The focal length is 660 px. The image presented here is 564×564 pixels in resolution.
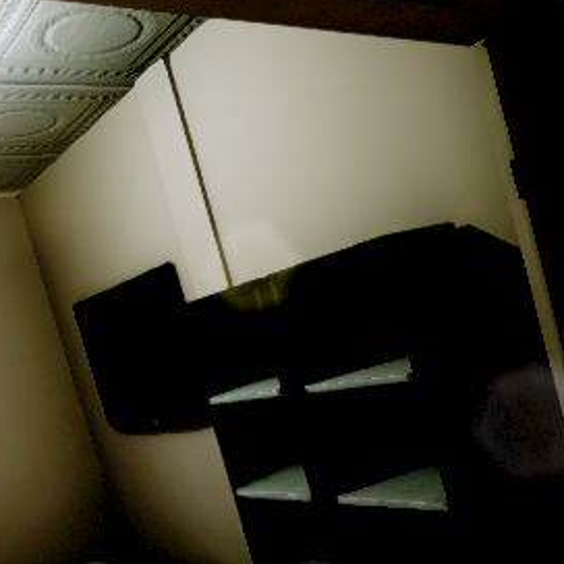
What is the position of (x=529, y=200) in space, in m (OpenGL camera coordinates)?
(0.66, 0.22, -1.71)

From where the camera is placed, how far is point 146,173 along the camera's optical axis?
3.56 meters

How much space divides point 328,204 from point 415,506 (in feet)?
3.85

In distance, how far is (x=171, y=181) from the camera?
11.0 feet

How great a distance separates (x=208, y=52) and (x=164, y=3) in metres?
1.82

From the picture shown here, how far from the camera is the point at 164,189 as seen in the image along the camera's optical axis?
3450 mm

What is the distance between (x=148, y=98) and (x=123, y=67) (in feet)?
0.61

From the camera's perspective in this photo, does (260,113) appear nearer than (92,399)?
Yes

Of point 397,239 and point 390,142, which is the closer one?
point 397,239

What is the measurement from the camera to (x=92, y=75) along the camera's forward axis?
10.6 feet

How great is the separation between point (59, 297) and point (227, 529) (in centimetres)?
207

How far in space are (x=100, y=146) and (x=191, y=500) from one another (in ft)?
6.79

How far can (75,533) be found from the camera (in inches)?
185

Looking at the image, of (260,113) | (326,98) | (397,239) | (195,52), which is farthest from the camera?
(195,52)

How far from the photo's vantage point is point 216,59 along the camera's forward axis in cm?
293

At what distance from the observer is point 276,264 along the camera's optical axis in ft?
9.42

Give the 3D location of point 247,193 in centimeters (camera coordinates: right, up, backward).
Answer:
(-13, 37, -294)

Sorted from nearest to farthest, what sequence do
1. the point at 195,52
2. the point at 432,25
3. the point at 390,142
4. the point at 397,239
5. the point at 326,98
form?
the point at 432,25 → the point at 397,239 → the point at 390,142 → the point at 326,98 → the point at 195,52

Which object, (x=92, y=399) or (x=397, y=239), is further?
(x=92, y=399)

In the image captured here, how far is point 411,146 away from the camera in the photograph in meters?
2.20

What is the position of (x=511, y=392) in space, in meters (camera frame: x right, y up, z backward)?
(0.75, -0.36, -2.05)

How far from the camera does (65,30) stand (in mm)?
2757

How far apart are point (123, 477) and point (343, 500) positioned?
9.04 feet
